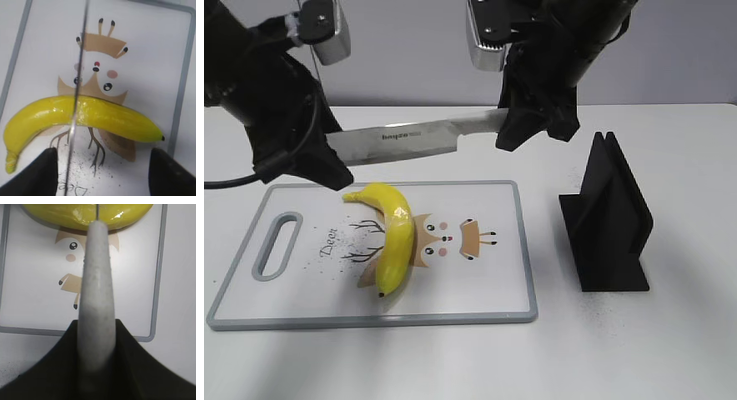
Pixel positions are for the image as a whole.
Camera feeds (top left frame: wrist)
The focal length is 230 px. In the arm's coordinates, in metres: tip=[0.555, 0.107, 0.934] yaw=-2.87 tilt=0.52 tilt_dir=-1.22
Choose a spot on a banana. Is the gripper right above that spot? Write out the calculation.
Banana: at (111, 118)
Going straight down, the gripper lands at: (106, 152)
Offset right in the picture ≈ 0.005 m
Offset up in the picture ≈ 0.037 m
Picture right, in the arm's axes = (cos(yaw), sin(yaw)) = (cos(-2.87), sin(-2.87)) = (-0.963, -0.268)
Picture up, in the arm's axes = (-sin(yaw), cos(yaw)) = (0.268, -0.963)
Move = offset right × picture right + offset up × picture up = 0.005 × (-0.963, -0.268) + 0.037 × (0.268, -0.963) = (0.005, -0.037) m
Target = tip + move = (0.555, 0.107) + (0.005, -0.037) = (0.560, 0.070) m
Distance to move = √(0.005² + (-0.037)²) = 0.037 m
Lined up (within 0.02 m)? 0.037 ≥ 0.02, so no
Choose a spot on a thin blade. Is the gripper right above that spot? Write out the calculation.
Thin blade: at (70, 140)
Going straight down, the gripper lands at: (106, 152)
Offset right in the picture ≈ -0.044 m
Offset up in the picture ≈ 0.013 m
Picture right, in the arm's axes = (cos(yaw), sin(yaw)) = (cos(-2.87), sin(-2.87)) = (-0.963, -0.268)
Picture up, in the arm's axes = (-sin(yaw), cos(yaw)) = (0.268, -0.963)
Move = offset right × picture right + offset up × picture up = -0.044 × (-0.963, -0.268) + 0.013 × (0.268, -0.963) = (0.046, -0.001) m
Target = tip + move = (0.555, 0.107) + (0.046, -0.001) = (0.601, 0.106) m
Distance to move = √(0.046² + (-0.001)²) = 0.046 m
Lined up (within 0.02 m)? 0.046 ≥ 0.02, so no
